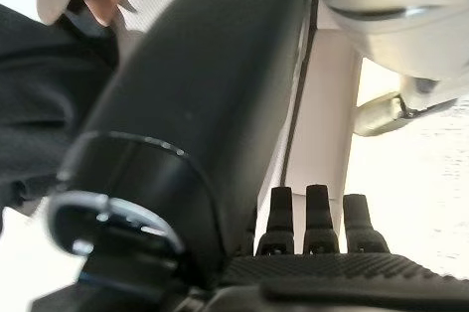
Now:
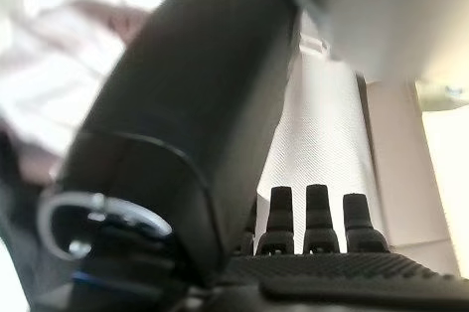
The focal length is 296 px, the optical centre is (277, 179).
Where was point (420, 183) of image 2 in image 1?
[330, 134]
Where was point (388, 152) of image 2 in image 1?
[310, 95]
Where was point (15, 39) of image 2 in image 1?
out of view
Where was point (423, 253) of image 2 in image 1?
hidden
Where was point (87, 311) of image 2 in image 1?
on the gripper
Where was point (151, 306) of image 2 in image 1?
on the gripper
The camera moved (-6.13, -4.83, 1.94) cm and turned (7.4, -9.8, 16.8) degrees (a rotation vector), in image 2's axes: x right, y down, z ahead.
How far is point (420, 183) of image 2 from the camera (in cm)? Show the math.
Match in image 1: (330, 134)
Lens distortion: small
With the camera's turn undone = (330, 134) rotated by (-7.4, 9.8, -16.8) degrees = (372, 150)
Shift in x = 372 - 420 = -48 px
Pixels from centre = 372 - 277 = 95 px
Depth = (focal length * move right - pixels from centre * move ahead) / shift = (296 * (-6.13) - 95 * 1.94) / (-48) = (-1814.48 - 184.3) / (-48) = -1998.78 / (-48) = 41.6 cm
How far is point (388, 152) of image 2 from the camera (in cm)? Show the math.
Match in image 1: (310, 95)
Lens distortion: small
With the camera's turn undone = (310, 95) rotated by (-7.4, 9.8, -16.8) degrees = (340, 120)
Shift in x = 340 - 388 = -48 px
Pixels from centre = 340 - 277 = 63 px
Depth = (focal length * move right - pixels from centre * move ahead) / shift = (296 * (-6.13) - 63 * 1.94) / (-48) = (-1814.48 - 122.22) / (-48) = -1936.7 / (-48) = 40.3 cm
